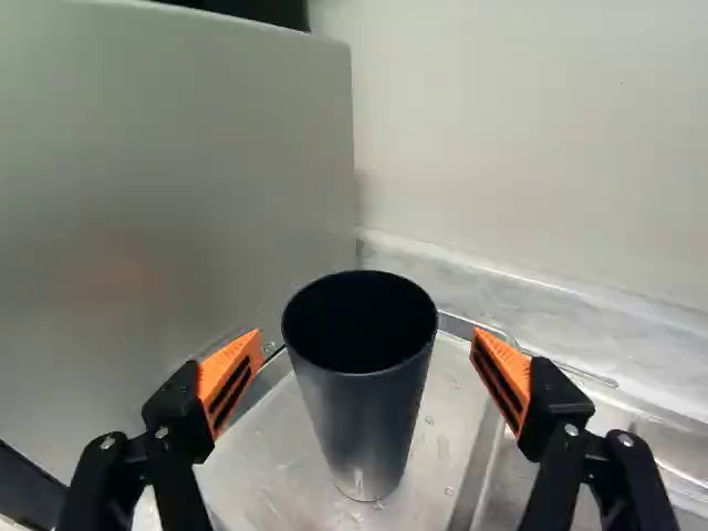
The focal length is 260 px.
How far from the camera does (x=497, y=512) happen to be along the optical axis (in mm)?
218

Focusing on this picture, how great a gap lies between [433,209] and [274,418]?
1.048 feet

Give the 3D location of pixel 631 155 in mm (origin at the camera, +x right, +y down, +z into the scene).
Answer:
(249, -113, 239)

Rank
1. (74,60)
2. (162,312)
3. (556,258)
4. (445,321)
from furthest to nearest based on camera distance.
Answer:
(445,321) > (556,258) > (162,312) > (74,60)

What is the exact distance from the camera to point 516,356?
14.0 cm

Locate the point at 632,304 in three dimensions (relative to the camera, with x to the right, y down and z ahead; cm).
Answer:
(28.7, 3.1, 27.7)

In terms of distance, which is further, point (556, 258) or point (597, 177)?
point (556, 258)

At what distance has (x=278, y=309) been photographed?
0.935 ft

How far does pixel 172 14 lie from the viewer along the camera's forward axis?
0.144m

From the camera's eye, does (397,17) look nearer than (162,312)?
No

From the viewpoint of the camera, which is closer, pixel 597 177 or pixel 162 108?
pixel 162 108

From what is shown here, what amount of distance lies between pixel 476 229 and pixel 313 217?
0.211 m

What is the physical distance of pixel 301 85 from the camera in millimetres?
230

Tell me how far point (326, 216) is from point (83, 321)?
22.0cm

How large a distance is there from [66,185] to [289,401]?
255 mm

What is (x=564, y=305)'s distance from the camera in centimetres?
30.7

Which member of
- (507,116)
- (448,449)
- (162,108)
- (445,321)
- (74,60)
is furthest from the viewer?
(445,321)

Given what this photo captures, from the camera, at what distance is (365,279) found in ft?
0.612

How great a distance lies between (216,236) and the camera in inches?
8.04

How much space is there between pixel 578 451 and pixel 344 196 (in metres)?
0.301

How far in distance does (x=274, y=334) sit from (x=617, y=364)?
39.2 centimetres

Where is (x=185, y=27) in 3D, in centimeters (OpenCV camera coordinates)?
(-10.5, -14.6, 15.0)

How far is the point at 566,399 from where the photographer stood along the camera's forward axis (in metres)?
0.101
